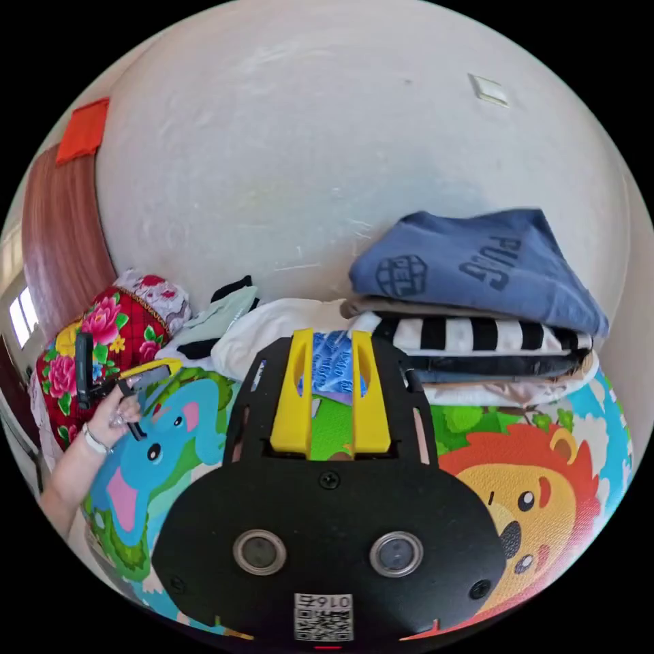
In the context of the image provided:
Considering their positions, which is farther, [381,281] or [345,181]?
[345,181]

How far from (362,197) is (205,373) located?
2.112 ft

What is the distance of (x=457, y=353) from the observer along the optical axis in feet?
0.718

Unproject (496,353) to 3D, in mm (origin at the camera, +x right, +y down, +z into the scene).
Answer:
(214, 27, 191)

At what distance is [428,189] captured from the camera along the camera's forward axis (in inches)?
14.82

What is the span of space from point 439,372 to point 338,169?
1.720ft

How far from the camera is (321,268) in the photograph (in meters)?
0.581

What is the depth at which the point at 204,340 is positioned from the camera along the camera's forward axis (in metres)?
0.494

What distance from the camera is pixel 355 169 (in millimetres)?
391

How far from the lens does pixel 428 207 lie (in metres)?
0.407

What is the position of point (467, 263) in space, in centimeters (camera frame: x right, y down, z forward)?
(18.0, -8.9, 20.5)

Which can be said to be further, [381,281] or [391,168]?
[391,168]

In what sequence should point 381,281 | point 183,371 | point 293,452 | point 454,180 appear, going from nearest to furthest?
point 293,452
point 381,281
point 454,180
point 183,371

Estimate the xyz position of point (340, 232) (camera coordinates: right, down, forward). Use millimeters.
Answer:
(30, -282, 505)

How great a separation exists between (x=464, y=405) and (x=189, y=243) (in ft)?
3.239

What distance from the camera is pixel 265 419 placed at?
0.215 ft

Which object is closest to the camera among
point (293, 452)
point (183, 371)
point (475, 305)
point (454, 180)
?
point (293, 452)

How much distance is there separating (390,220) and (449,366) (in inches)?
16.10

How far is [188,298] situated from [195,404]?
60.0 cm

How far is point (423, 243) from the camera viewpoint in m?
0.264

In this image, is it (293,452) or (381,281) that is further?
(381,281)

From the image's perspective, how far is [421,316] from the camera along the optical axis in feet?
0.816

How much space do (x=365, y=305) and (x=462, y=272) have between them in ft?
0.474
